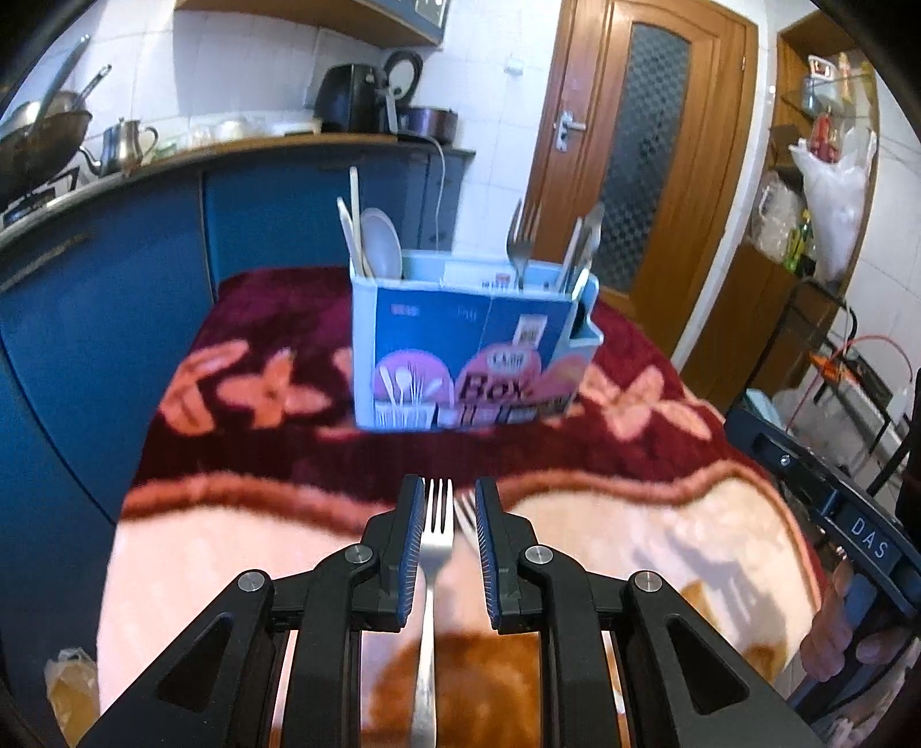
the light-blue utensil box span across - 12.8 cm
